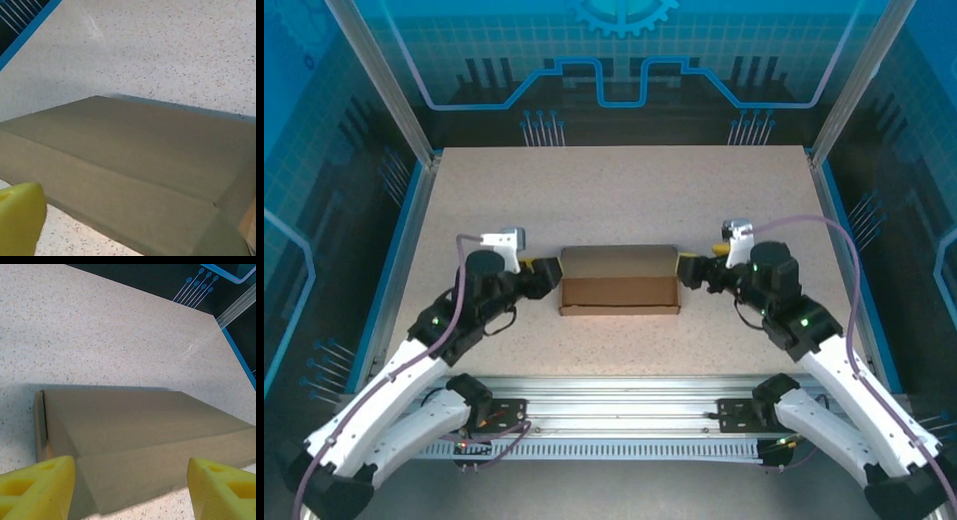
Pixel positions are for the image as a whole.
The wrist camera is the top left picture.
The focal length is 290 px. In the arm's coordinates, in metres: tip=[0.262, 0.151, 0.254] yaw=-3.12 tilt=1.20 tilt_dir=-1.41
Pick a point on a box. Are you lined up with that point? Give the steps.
Box: at (130, 168)
Where the gripper would land if lowered straight down: (226, 252)
Offset right in the picture ~ -0.068 m
Offset up in the picture ~ 0.065 m
Picture right, in the arm's axes = (cos(yaw), sin(yaw)) = (cos(-3.12), sin(-3.12)) = (-1.000, -0.022)
Picture up, in the arm's axes = (-sin(yaw), cos(yaw)) = (0.022, -1.000)
Move = offset right * picture right + offset up * picture up = -0.068 * (-1.000, -0.022) + 0.065 * (0.022, -1.000) = (0.069, -0.064) m
New position = tip + move = (0.262, 0.151) + (0.069, -0.064) = (0.331, 0.087) m
Length of the move = sqrt(0.069**2 + (-0.064)**2) = 0.094 m
Lined up (within 0.02 m)? 0.094 >= 0.02, so no
